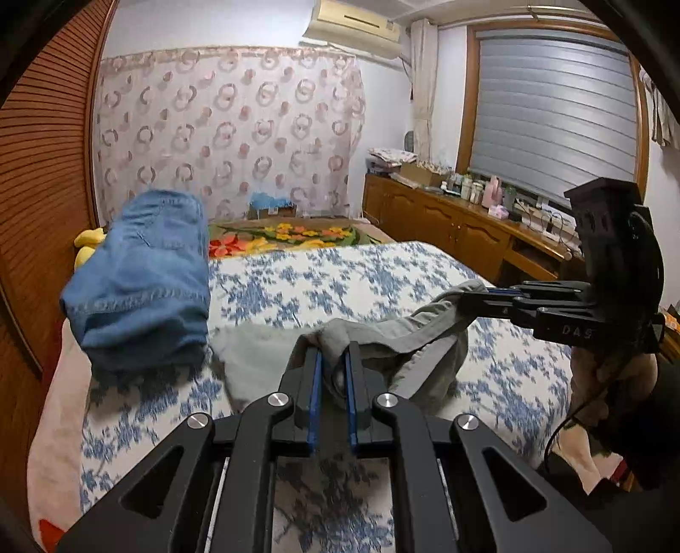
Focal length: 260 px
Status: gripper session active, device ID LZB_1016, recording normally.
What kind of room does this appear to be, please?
A bedroom.
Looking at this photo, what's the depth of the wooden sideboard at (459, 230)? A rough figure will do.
The depth is 1.5 meters.
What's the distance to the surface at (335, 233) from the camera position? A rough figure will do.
Around 1.4 meters.
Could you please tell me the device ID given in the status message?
LZB_1016
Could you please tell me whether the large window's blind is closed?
Yes, it is closed.
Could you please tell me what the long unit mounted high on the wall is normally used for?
It is an air conditioner, normally used to cool or heat a room.
